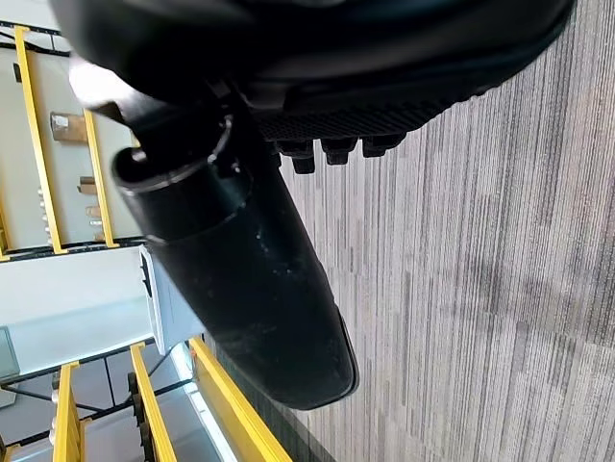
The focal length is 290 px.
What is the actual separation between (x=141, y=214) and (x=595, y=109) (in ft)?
2.102

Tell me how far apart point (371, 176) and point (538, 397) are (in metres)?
0.606

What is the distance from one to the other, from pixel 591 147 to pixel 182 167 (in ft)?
2.055

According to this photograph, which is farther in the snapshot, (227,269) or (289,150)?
(289,150)

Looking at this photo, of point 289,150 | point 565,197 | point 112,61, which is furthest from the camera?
point 565,197

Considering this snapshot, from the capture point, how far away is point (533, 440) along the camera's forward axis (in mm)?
555

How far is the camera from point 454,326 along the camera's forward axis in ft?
2.187

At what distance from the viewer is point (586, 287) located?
0.470 meters

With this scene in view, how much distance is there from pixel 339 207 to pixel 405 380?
0.537m

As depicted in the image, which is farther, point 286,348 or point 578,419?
point 578,419

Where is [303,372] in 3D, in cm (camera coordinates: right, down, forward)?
(-0.1, 4.0, 8.6)

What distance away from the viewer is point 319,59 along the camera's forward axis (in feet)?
0.177

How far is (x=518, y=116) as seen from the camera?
51.8 cm

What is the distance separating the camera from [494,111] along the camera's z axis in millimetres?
547

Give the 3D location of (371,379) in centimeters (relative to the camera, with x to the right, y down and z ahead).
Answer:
(20.6, 43.7, 89.6)

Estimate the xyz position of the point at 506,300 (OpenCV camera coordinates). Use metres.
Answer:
(0.400, 0.122, 0.570)

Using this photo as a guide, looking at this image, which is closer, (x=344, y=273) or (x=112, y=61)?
(x=112, y=61)

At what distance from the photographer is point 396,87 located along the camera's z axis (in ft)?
0.198

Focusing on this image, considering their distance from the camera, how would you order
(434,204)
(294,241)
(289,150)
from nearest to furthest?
1. (294,241)
2. (289,150)
3. (434,204)

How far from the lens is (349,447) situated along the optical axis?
3.306 ft

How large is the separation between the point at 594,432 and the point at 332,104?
2.394 ft

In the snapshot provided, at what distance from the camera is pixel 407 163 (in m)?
0.713

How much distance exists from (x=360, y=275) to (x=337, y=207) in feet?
0.758
